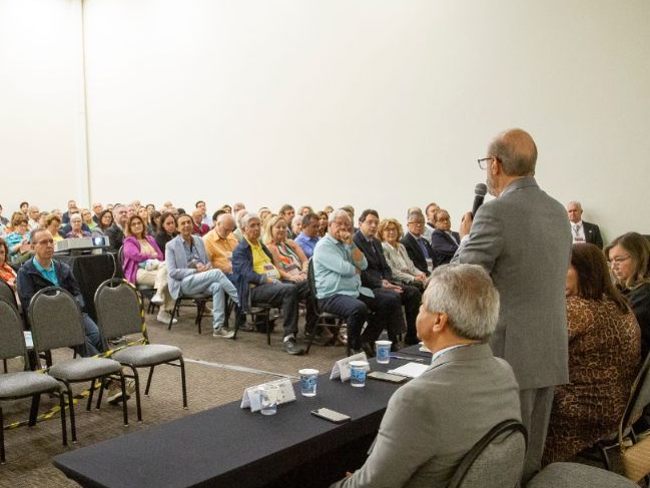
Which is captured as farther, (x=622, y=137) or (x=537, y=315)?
(x=622, y=137)

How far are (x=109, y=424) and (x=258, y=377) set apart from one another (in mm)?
1318

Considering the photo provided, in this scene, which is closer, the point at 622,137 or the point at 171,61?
the point at 622,137

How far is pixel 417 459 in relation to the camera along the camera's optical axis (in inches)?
58.8

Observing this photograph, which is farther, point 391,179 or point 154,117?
point 154,117

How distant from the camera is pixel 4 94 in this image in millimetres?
13442

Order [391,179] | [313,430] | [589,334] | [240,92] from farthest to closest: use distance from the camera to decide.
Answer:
1. [240,92]
2. [391,179]
3. [589,334]
4. [313,430]

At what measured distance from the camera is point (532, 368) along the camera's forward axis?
2172 mm

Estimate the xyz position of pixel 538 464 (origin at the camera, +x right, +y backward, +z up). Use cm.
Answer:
(77, -226, -79)

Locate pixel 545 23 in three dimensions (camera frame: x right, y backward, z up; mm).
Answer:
(3038, -8666, 3041)

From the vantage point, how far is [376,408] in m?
2.27

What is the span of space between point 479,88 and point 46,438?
303 inches

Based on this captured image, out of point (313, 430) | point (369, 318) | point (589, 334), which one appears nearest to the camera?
point (313, 430)

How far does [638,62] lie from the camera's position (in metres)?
8.11

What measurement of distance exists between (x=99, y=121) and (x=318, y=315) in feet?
36.4

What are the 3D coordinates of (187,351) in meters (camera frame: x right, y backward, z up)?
(-1.27, -5.70, -0.99)

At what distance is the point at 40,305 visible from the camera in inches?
149

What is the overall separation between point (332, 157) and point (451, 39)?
108 inches

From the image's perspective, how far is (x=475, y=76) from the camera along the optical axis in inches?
364

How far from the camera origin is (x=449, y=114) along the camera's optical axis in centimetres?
950

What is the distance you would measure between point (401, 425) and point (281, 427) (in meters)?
0.69

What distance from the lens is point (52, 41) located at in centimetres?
1423

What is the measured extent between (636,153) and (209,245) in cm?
557
